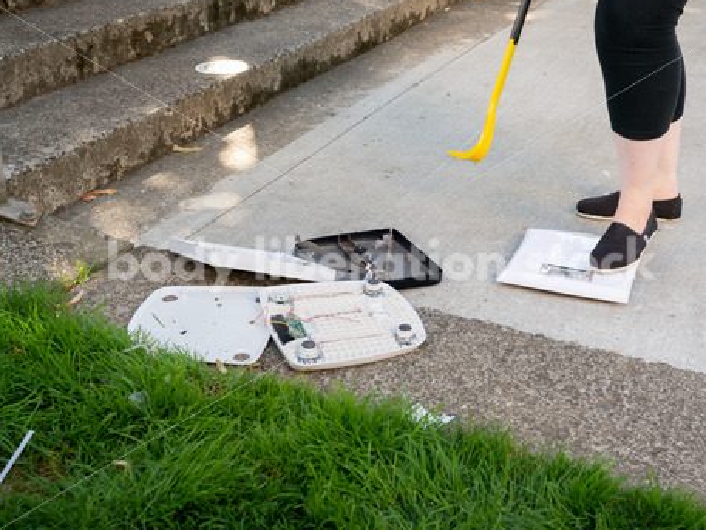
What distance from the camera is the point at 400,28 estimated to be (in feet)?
16.4

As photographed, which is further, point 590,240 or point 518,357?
point 590,240

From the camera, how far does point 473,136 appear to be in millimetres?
3607

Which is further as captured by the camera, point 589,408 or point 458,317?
point 458,317

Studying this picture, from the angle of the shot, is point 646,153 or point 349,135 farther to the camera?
point 349,135

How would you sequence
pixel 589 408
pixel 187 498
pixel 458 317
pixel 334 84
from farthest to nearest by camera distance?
pixel 334 84, pixel 458 317, pixel 589 408, pixel 187 498

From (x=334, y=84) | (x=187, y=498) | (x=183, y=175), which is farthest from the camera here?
(x=334, y=84)

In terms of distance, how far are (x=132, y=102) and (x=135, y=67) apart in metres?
0.44

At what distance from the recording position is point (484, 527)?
161cm

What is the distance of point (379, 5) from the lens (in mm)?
4807

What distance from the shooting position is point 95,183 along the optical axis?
10.0 ft

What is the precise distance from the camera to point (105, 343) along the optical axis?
2106mm

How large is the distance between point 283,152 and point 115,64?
886mm

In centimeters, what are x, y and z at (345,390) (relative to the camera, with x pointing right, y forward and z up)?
(-2, 200, -30)

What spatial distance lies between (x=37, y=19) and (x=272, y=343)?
2176 millimetres

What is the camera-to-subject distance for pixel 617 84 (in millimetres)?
2373

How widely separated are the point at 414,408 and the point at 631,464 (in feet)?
1.64

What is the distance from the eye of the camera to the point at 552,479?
1.72 meters

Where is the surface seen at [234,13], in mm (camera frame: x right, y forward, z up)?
(-613, 4332, 1300)

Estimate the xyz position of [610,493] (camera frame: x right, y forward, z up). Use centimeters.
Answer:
(53, 168, -47)

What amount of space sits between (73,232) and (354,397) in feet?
4.03

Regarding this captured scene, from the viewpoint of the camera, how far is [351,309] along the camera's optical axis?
7.62 ft

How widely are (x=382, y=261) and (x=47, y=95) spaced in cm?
165
